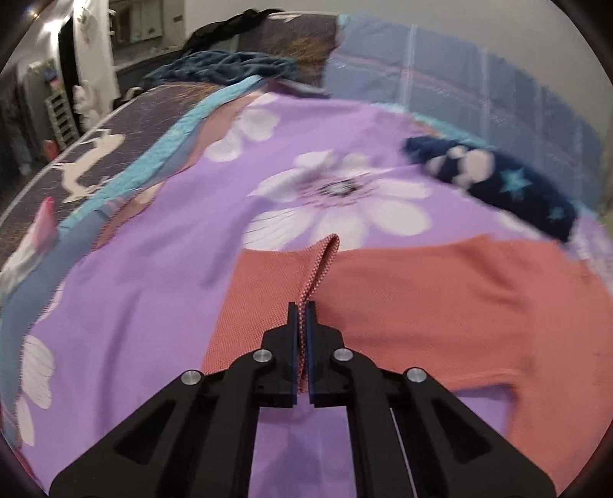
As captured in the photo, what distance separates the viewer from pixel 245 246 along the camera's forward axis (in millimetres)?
239

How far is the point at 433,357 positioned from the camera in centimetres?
13.9

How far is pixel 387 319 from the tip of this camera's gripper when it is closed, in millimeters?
72

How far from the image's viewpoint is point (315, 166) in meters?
0.329

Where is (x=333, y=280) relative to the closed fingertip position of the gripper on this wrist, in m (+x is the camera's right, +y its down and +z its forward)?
(0.024, -0.011, 0.057)

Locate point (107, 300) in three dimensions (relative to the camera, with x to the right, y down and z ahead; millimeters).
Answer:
(-192, 49, 168)

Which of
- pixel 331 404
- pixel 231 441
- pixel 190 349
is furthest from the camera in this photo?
pixel 190 349

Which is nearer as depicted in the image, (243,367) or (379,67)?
(243,367)

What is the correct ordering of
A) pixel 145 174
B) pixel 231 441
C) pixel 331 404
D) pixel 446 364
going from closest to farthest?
pixel 231 441
pixel 331 404
pixel 446 364
pixel 145 174

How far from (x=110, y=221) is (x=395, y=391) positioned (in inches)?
12.93

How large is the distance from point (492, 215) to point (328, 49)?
2.742ft

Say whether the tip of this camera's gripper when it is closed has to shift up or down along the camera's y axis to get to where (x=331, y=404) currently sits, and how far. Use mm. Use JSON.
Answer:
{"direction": "down", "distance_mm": 18}

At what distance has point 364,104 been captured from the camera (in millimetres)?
466

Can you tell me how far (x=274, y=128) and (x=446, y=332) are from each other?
0.419 m

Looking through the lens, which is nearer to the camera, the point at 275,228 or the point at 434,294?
the point at 434,294

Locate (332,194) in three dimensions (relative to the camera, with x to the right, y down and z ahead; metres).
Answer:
(0.037, -0.072, 0.295)

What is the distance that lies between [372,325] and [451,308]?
2.79 inches

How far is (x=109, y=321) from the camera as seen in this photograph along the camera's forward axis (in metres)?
0.156

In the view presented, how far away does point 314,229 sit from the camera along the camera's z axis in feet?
0.820

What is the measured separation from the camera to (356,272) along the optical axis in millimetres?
193

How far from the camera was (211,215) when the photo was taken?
26.1 cm

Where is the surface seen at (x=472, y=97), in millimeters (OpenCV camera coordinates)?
(593, -538, 539)

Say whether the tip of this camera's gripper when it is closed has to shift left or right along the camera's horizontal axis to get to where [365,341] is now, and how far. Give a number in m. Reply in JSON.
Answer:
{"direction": "right", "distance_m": 0.043}

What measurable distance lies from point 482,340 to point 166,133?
551 mm

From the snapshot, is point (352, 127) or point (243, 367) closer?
point (243, 367)

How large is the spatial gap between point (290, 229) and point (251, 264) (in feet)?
0.238

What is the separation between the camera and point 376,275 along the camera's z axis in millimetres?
190
